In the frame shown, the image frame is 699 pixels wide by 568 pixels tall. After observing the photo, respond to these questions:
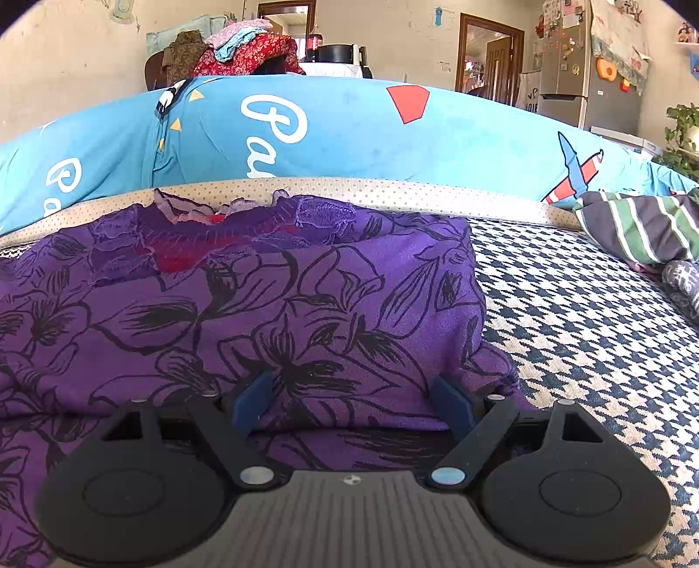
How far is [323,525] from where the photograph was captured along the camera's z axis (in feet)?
0.145

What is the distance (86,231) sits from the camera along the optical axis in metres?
0.261

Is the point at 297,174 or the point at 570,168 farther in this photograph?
the point at 570,168

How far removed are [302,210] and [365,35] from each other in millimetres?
3991

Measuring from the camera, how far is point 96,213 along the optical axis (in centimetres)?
30.6

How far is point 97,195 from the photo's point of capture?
1.038 ft

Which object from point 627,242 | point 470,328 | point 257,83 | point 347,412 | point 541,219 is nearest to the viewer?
point 347,412

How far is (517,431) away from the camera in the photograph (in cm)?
7.5

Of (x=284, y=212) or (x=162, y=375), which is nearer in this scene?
(x=162, y=375)

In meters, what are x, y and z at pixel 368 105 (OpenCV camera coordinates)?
(0.021, -0.243, 0.349)

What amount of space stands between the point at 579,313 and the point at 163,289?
30.9 cm

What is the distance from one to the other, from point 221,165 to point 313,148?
0.369 ft

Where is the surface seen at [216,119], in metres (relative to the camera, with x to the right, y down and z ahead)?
(-0.164, -0.223, 0.325)

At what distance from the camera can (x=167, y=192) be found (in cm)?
32.3

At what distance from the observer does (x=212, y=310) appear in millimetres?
172

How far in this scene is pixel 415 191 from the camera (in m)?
0.366

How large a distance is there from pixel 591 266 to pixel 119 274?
1.498 feet

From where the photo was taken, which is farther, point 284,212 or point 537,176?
point 537,176

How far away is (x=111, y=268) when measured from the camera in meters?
0.216

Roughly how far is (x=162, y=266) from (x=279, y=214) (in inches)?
4.66

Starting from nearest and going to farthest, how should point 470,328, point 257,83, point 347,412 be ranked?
point 347,412, point 470,328, point 257,83

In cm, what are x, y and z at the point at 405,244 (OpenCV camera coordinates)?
(3.9, -4.2, 23.0)

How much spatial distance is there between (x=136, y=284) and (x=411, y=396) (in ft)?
0.611
